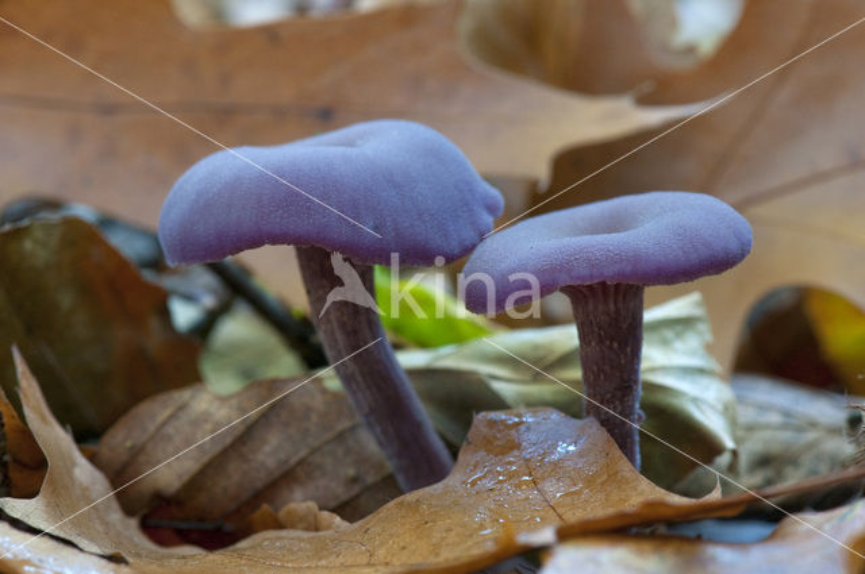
Give me the depth of the mushroom cap at x=343, y=183. Tell me briefly.
Maybe 135 mm.
please estimate depth for the mushroom stem at x=373, y=376
Tell me briefly.
Somewhere near 155 mm.
Distance from camera: which is greater, point x=169, y=458 or point x=689, y=231? Tell me briefly.
Point x=169, y=458 lies farther out.
In this picture, how far from the camera is point x=42, y=349? Tell me briefly.
Around 177 mm.
Length of the straight line joining point x=360, y=320 and the mushroom stem at x=373, y=376? Tell me briefly.
approx 7 mm
Say the depth of point x=360, y=320. Tell me briefly.
154 mm.
Can you estimate how far the mushroom cap at x=343, y=183 is from point x=169, y=458? Tell me briefly.
That's roughly 49 mm.
